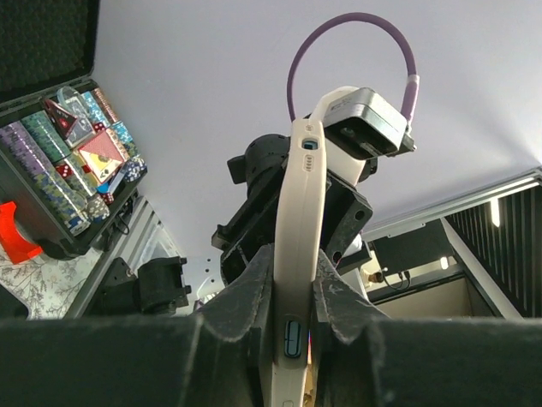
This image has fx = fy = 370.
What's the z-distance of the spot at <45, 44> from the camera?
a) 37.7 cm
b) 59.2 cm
b
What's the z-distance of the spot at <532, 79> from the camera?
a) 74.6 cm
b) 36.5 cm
a
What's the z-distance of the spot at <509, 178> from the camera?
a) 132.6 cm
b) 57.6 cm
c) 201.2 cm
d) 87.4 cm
d
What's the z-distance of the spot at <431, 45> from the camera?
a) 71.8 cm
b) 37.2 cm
a
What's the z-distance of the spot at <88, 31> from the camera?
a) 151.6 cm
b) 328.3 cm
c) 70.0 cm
c
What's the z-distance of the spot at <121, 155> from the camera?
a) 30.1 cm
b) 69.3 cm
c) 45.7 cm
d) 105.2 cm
b
